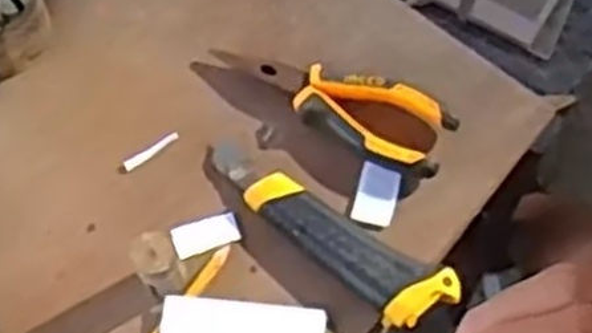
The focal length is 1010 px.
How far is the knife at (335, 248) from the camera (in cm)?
59.3
